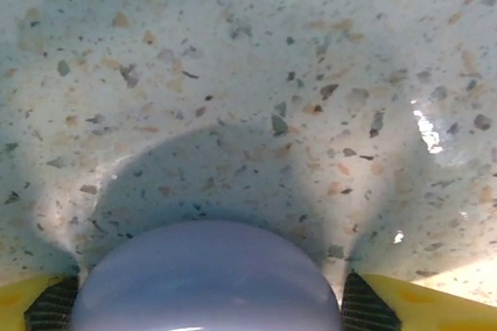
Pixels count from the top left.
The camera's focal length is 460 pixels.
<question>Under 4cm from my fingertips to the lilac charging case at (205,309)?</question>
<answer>Yes.</answer>
